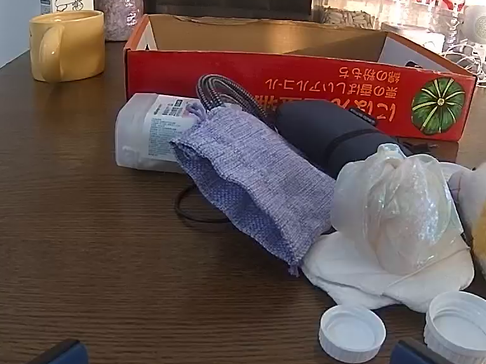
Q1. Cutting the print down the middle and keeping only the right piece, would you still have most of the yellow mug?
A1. no

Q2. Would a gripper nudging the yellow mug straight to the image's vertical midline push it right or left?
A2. right

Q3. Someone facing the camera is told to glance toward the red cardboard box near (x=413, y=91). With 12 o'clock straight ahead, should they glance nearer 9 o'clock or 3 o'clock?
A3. 9 o'clock

